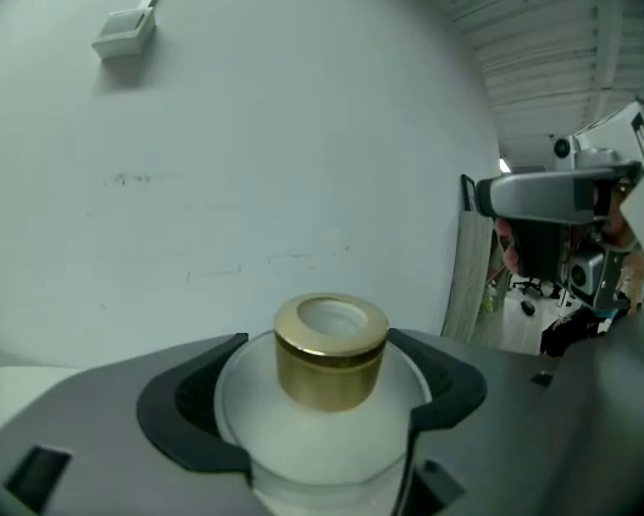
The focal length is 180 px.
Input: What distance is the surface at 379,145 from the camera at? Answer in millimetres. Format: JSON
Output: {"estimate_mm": 372}
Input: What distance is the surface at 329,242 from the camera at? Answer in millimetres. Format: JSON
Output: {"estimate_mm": 357}
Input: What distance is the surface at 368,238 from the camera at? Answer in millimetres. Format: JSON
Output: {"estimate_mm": 406}
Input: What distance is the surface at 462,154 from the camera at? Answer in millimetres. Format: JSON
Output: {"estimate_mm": 595}
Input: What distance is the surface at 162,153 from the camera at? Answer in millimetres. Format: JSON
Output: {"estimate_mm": 189}
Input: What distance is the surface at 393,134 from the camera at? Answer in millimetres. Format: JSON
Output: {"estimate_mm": 386}
